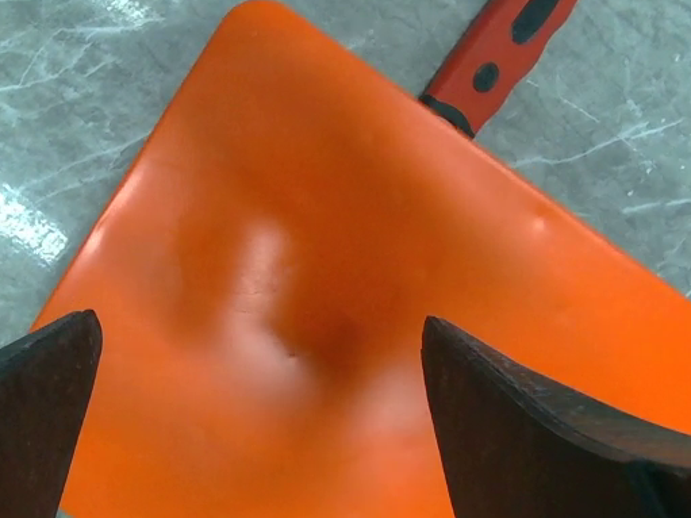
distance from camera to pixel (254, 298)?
8.0 in, roughly.
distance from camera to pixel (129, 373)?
7.9 in, roughly.
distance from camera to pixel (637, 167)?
13.6 in, roughly.
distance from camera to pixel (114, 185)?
10.3 in, roughly.
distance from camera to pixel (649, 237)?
14.4 in, roughly.
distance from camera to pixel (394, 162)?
7.7 in, roughly.
